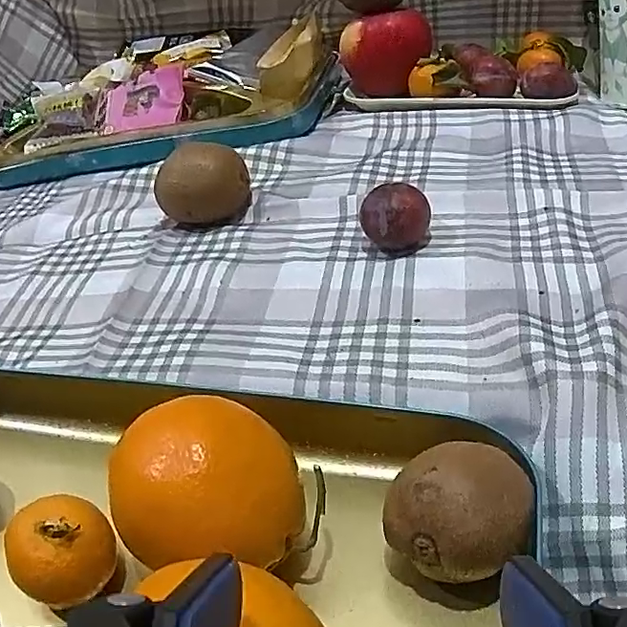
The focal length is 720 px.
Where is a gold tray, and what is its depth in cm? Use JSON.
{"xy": [44, 391], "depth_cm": 31.2}
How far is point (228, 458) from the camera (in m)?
0.237
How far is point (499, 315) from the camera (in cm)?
32.0
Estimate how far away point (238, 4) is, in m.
0.625
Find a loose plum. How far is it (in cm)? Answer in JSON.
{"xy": [395, 214], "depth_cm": 35.9}
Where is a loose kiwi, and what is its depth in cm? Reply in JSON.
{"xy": [202, 183], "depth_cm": 40.6}
